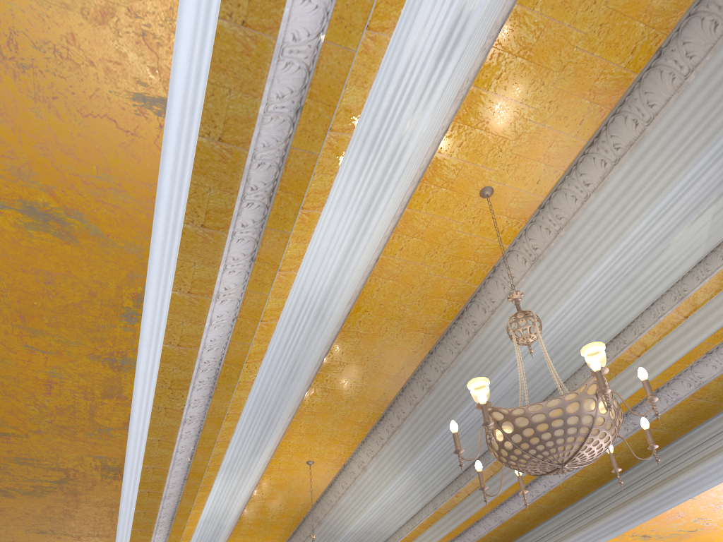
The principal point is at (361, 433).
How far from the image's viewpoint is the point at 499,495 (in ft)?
19.4

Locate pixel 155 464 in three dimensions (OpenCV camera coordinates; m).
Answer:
(-1.56, 0.23, 4.57)

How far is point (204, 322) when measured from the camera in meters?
3.25

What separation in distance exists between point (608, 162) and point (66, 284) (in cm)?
323

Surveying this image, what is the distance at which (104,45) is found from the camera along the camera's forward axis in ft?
4.97

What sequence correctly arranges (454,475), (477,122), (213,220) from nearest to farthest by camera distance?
1. (213,220)
2. (477,122)
3. (454,475)

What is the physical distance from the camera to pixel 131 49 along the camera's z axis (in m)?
1.53

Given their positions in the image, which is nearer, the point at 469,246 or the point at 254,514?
the point at 469,246

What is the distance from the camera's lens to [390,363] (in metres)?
5.63

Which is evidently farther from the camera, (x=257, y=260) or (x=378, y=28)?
(x=257, y=260)

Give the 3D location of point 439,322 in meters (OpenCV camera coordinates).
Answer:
(0.67, -0.95, 5.18)

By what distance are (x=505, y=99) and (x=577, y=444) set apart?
2.09m

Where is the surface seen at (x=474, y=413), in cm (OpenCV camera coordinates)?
(104, -18, 560)

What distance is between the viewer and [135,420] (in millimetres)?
3058

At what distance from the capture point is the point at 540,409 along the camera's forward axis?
286 cm

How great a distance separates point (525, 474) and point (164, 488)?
3172mm

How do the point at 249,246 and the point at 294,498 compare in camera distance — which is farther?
the point at 294,498

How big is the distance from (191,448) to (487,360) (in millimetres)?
2498

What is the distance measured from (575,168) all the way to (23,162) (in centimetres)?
332

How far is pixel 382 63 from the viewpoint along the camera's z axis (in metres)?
2.46

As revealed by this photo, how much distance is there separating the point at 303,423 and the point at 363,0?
4633 mm

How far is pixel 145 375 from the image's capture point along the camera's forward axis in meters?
2.77

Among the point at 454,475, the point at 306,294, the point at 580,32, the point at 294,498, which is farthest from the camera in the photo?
the point at 294,498
